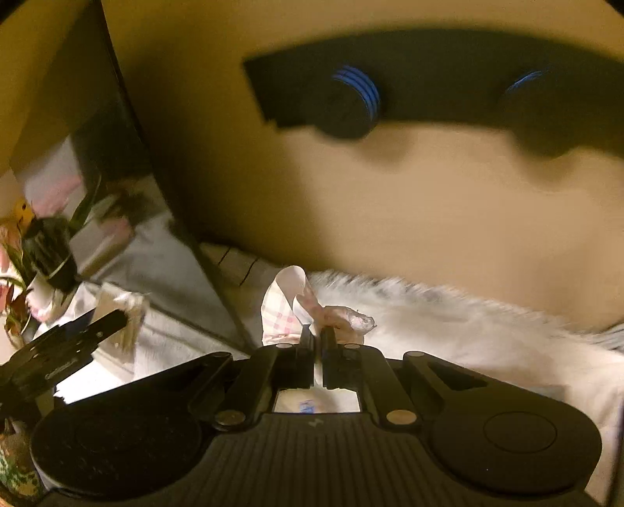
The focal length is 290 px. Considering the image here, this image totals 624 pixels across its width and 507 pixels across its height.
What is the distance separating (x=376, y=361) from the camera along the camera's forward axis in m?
0.081

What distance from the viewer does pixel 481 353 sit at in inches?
12.20

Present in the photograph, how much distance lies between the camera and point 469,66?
0.514ft

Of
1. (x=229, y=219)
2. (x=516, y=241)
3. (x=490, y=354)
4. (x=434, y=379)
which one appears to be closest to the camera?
(x=434, y=379)

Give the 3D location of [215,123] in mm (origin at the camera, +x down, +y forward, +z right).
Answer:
(-170, 308, -129)

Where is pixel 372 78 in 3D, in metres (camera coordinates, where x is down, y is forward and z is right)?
(-0.150, 0.199, 0.043)

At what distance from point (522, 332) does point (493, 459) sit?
1.152 ft

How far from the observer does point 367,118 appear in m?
0.210

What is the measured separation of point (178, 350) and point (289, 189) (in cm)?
31.9

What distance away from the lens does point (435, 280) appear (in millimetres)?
350

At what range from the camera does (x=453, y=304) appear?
0.330m

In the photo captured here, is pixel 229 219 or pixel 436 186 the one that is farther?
pixel 229 219

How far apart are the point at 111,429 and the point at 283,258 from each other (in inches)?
15.99

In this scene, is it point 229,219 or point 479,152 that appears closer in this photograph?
point 479,152

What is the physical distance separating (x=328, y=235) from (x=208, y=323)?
20.1 cm

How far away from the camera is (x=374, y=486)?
1.51 inches

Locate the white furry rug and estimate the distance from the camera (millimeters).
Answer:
[449, 324], 322 millimeters

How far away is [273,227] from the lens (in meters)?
0.404

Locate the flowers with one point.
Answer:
(57, 197)
